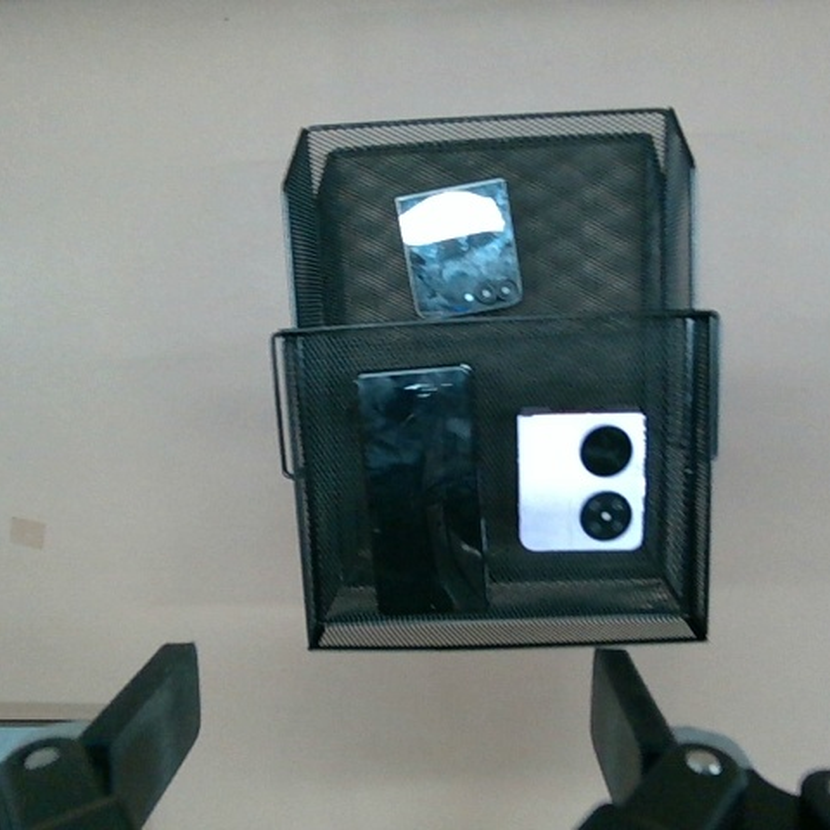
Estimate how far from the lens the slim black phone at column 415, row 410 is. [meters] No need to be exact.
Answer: 0.41
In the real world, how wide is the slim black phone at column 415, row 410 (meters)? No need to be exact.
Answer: 0.07
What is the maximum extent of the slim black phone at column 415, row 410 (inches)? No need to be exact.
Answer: 6
